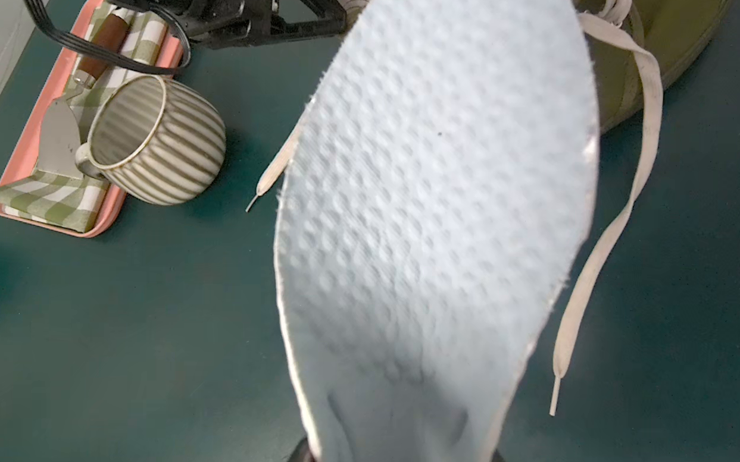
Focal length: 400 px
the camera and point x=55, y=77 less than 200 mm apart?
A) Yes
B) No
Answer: B
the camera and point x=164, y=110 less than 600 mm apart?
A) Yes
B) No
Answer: A
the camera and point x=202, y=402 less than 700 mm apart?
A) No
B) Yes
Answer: B
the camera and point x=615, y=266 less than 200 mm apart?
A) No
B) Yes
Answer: A
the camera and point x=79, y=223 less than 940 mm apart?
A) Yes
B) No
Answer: A
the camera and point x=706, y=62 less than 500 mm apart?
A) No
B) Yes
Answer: B
